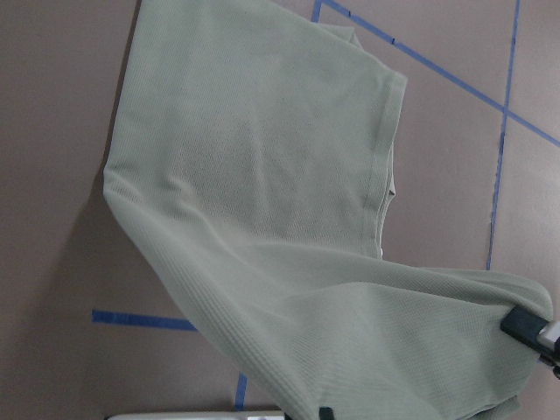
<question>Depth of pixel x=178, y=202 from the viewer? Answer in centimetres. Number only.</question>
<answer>39.6</answer>
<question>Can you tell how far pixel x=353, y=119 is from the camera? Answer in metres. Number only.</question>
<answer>0.509</answer>
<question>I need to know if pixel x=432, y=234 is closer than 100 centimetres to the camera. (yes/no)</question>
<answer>yes</answer>
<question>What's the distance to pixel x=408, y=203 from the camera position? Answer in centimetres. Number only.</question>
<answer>55.8</answer>
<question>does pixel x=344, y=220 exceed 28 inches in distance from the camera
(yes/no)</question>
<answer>no</answer>
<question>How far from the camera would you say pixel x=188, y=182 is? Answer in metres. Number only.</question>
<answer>0.401</answer>
